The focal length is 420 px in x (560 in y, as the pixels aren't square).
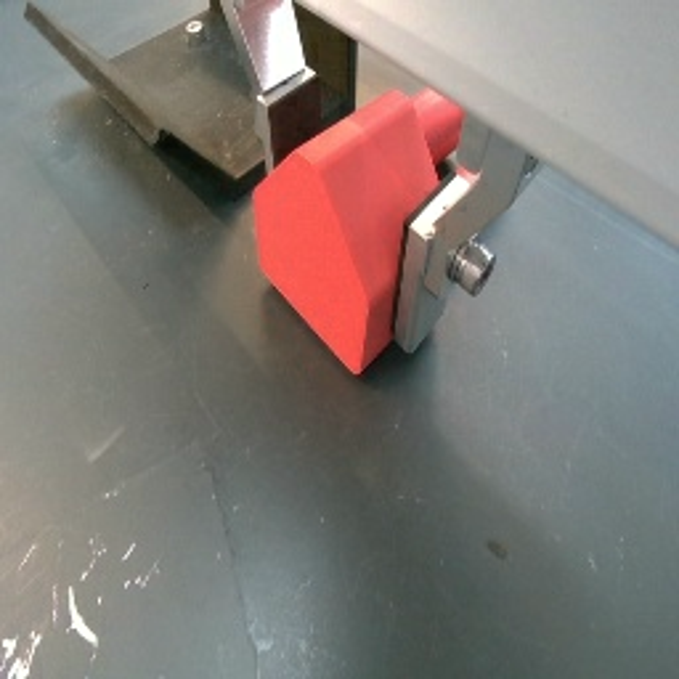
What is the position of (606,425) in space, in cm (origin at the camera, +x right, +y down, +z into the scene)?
(8.6, 2.0, 12.8)

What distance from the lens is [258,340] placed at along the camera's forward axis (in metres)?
0.146

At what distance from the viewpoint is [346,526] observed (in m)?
0.116

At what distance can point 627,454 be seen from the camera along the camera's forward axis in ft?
0.405

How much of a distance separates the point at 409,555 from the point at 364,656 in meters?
0.022

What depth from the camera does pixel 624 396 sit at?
0.133 meters

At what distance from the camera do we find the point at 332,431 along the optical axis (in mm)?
130

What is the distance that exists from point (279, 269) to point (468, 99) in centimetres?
8.9

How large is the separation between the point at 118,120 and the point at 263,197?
12.6 cm

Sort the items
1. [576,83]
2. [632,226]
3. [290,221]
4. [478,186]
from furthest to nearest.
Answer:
1. [632,226]
2. [290,221]
3. [478,186]
4. [576,83]

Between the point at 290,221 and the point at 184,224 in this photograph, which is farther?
the point at 184,224

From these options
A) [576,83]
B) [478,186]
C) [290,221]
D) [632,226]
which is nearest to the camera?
[576,83]

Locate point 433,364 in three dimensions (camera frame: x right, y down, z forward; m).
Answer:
(0.034, 0.006, 0.140)

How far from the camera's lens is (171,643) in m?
0.103

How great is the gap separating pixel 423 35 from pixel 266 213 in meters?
0.077

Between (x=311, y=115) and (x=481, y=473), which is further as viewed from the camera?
(x=311, y=115)

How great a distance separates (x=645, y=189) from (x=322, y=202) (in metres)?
0.077

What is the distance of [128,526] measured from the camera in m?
0.117

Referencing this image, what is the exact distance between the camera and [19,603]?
0.355 ft

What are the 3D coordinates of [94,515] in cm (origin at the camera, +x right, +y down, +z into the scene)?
(-6.9, 3.8, 11.8)

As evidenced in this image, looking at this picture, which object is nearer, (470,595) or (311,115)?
(470,595)

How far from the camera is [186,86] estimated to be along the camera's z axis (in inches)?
8.44

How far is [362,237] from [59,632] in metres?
0.112
